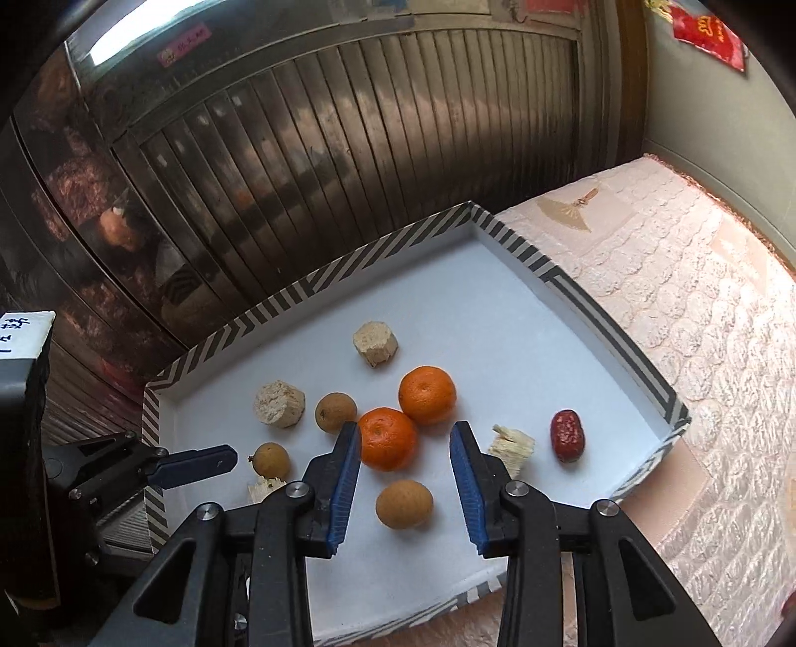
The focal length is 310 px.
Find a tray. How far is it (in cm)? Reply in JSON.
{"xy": [471, 299], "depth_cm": 21.7}
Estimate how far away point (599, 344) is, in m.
0.163
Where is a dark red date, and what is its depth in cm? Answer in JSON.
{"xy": [567, 439], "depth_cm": 13.7}
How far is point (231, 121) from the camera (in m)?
0.180
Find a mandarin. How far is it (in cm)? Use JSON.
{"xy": [388, 432], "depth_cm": 15.0}
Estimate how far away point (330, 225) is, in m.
0.316
